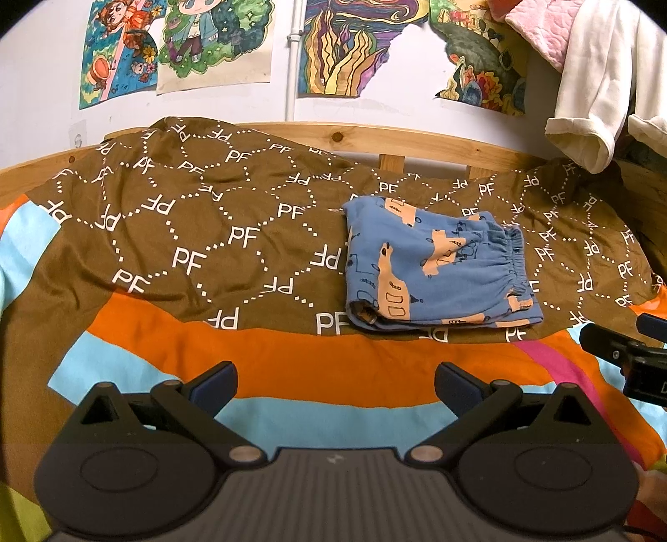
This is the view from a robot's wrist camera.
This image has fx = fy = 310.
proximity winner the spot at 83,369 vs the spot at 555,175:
spot at 83,369
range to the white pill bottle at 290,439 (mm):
No white pill bottle in view
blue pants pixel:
438,267
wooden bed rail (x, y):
375,138
